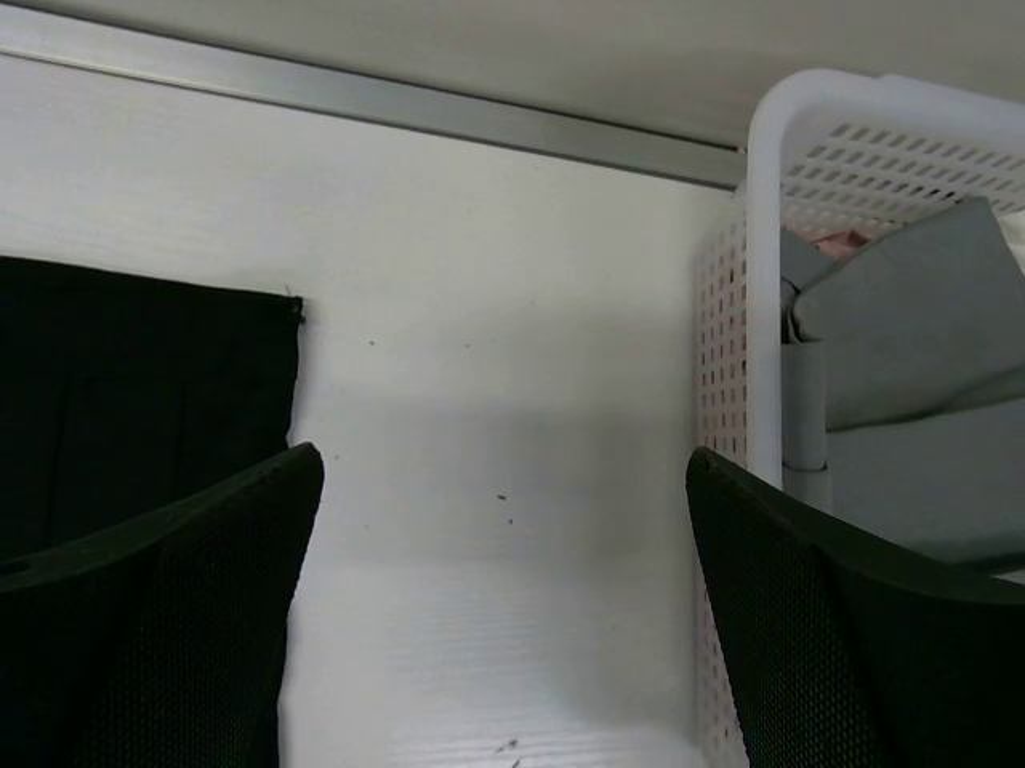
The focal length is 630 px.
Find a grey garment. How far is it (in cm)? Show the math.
Position in the image: (920, 316)
Edges: (877, 242), (947, 400)
Apparent span = √((947 − 877)² + (400 − 242)²) = 173 px
Physical span ≈ 8.0 cm
Depth = focal length × physical span ÷ apparent span = 630 × 8.0 ÷ 173 = 29.1 cm
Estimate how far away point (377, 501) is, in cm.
28.2
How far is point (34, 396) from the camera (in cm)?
24.5
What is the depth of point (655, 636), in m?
0.317
